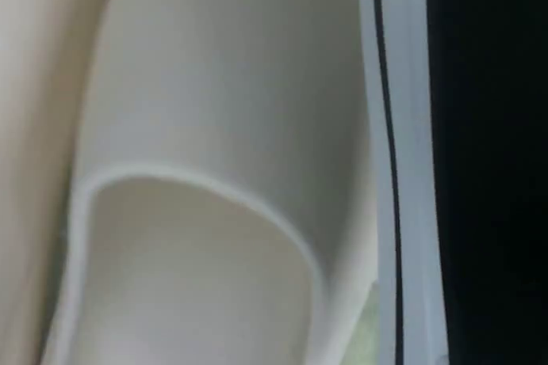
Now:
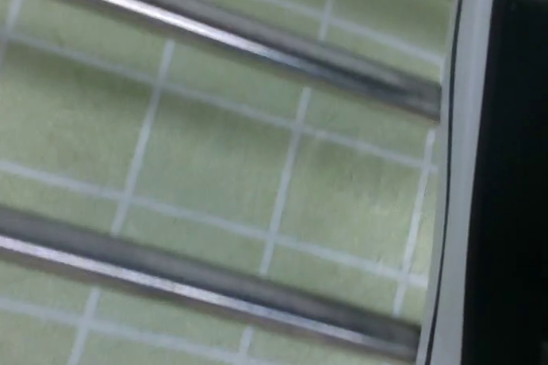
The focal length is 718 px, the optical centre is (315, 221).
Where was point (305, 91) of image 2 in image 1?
out of view
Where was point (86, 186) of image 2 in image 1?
out of view
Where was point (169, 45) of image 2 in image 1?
out of view
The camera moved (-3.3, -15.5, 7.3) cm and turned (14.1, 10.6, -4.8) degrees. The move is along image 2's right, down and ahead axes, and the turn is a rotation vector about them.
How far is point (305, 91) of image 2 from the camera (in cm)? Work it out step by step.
Same point in image 1: out of view, so can't triangulate
Depth by eye ≈ 26.5 cm
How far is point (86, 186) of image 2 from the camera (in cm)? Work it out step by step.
Same point in image 1: out of view, so can't triangulate
Depth by eye ≈ 24.0 cm
